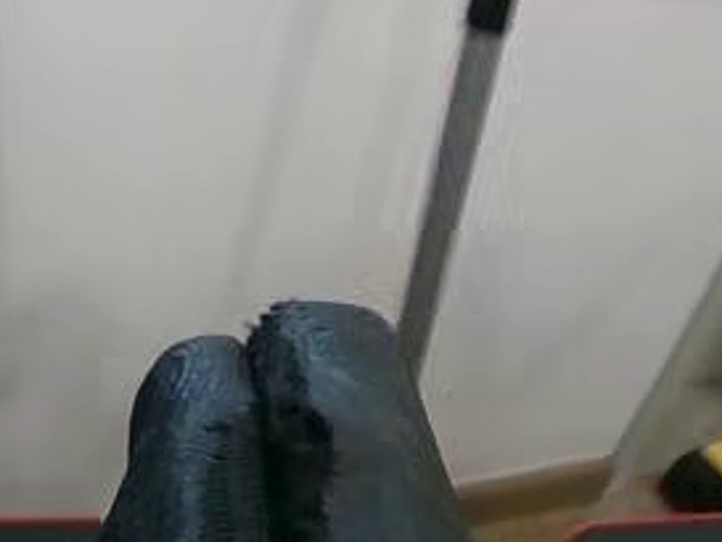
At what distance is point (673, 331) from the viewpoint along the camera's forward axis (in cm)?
108.8

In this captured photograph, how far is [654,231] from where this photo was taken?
0.977 meters

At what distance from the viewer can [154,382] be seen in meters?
0.091

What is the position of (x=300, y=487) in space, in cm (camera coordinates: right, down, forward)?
(-0.4, 1.4, 7.4)

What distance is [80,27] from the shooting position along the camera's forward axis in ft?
2.021

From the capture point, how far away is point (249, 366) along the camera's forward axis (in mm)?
90

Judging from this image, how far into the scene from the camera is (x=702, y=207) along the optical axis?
98.5 centimetres

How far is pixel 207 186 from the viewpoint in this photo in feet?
2.426

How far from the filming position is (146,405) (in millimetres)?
91

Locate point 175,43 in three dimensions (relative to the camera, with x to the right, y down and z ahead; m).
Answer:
(-0.115, -0.143, 0.656)

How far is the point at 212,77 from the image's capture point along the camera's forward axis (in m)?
0.686

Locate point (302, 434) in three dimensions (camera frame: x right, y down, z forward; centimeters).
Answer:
(-0.4, 1.2, 7.8)
